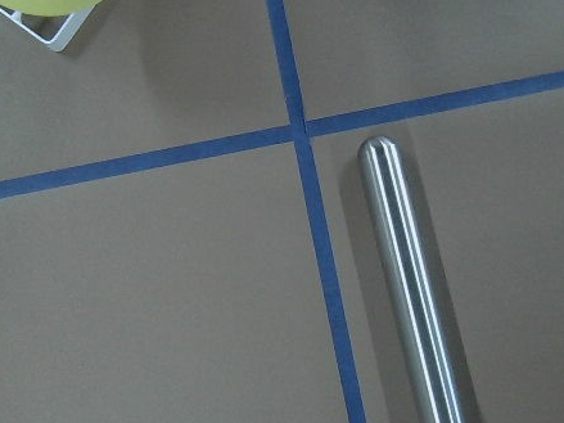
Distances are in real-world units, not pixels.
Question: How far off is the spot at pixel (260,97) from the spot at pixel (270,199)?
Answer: roughly 0.060 m

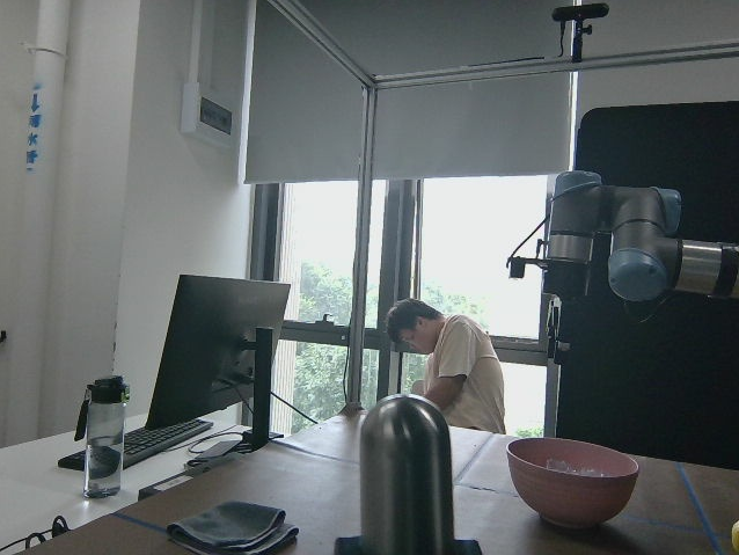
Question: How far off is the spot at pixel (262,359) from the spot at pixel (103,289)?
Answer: roughly 1.369 m

